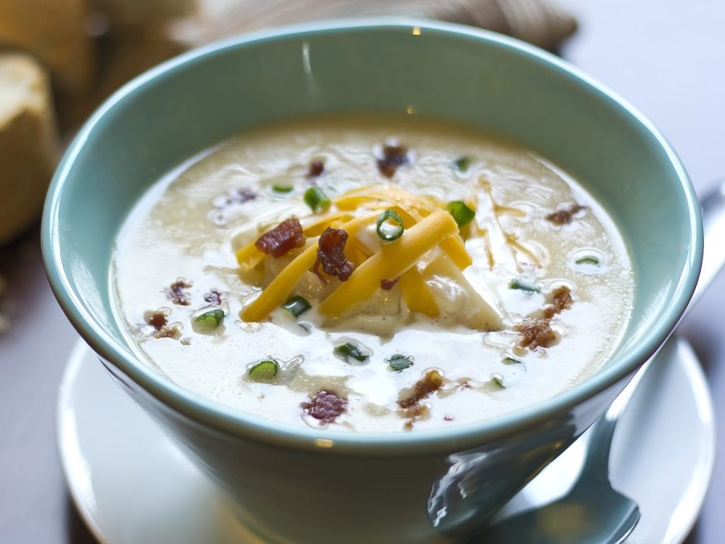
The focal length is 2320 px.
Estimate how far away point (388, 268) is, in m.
0.551
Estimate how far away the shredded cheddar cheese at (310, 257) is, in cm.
55.7
